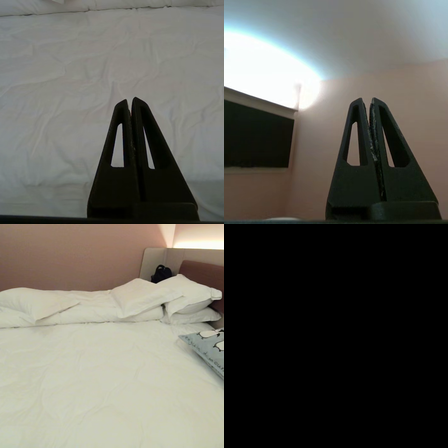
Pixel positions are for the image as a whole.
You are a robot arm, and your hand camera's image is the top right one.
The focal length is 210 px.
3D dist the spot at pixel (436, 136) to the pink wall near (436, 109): 29cm
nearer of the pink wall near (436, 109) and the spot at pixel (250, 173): the pink wall near (436, 109)
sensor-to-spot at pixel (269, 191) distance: 285cm
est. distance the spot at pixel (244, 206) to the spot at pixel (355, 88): 200cm
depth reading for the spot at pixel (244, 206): 255cm
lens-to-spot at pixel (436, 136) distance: 209cm
